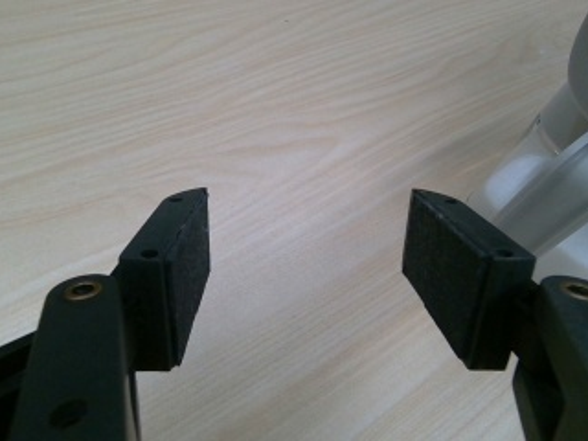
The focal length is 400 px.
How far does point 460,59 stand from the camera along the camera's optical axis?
12.71 inches

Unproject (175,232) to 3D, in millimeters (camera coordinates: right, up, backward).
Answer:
(-25, -3, -85)

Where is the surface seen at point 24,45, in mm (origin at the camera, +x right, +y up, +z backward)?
(-174, 114, -251)

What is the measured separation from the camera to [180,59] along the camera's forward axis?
0.875ft

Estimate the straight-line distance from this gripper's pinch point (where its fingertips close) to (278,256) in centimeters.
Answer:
8.4

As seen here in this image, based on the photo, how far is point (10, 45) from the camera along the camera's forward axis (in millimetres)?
250

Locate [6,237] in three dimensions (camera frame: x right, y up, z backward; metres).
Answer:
(-0.131, -0.008, -0.176)

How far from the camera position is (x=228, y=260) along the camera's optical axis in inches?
7.42

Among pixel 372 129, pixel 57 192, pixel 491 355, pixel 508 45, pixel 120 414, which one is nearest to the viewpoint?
pixel 120 414

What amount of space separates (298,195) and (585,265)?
0.435 feet

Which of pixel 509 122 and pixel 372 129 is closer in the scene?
pixel 372 129

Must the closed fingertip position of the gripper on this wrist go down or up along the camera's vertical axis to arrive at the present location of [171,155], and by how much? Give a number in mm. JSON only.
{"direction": "up", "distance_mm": 38}

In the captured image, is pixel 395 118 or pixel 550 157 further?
pixel 395 118

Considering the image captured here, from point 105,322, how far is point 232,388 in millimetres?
106

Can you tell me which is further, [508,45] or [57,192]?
[508,45]

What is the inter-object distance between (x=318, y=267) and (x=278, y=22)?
8.45 inches

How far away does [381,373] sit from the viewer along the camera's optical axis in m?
0.170

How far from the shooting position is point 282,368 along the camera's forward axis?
164 mm

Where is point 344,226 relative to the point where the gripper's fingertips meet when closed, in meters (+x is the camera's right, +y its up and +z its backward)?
(0.020, -0.001, -0.098)

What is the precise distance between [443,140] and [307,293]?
0.147 m

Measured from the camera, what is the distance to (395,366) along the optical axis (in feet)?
0.565

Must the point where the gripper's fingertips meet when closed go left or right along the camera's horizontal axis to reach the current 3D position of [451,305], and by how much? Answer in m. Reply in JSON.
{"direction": "right", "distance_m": 0.029}

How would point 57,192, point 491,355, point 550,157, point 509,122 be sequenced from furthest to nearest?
point 509,122, point 57,192, point 550,157, point 491,355

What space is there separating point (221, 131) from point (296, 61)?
0.300 ft

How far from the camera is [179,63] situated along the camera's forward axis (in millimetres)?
265

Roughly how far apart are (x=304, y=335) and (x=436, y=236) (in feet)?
0.307

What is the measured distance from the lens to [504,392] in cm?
17.3
